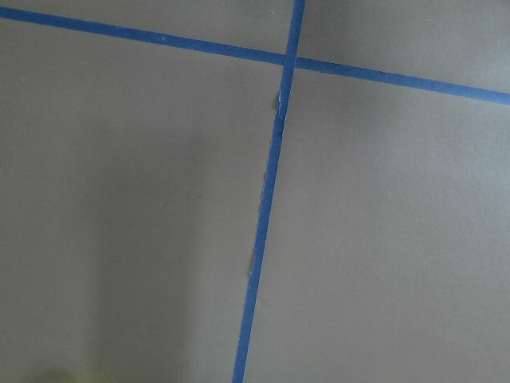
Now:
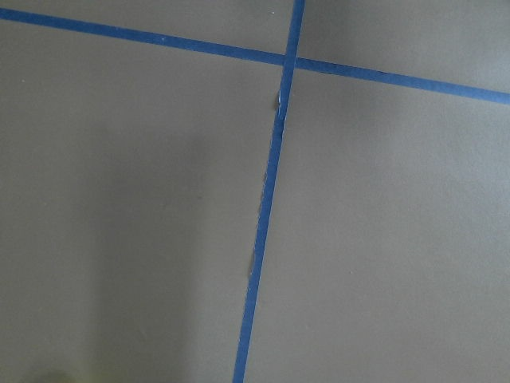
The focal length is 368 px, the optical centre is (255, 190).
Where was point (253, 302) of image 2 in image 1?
[253, 300]
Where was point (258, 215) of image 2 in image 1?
[258, 214]
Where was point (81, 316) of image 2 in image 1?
[81, 315]
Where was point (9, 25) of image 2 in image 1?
[9, 24]
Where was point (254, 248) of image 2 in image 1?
[254, 247]
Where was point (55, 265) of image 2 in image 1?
[55, 264]
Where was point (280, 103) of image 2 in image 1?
[280, 102]
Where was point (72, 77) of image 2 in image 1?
[72, 76]
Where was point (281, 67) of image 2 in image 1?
[281, 67]
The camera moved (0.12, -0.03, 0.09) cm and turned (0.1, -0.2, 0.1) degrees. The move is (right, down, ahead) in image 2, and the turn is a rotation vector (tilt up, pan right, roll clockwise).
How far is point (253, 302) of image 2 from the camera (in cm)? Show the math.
Match in image 1: (253, 300)
Lens distortion: small
Without the rotation = (253, 300) rotated by (-0.1, 0.2, -0.1) degrees = (254, 301)
Disparity in x = 254 - 253 = 1 px, too small to triangulate
Depth by eye: about 34.7 cm
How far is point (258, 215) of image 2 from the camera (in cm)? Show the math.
Match in image 1: (258, 214)
Lens distortion: small
Without the rotation = (258, 214) rotated by (-0.1, 0.2, -0.1) degrees = (259, 215)
Disparity in x = 259 - 258 = 1 px, too small to triangulate
Depth by eye: about 34.6 cm
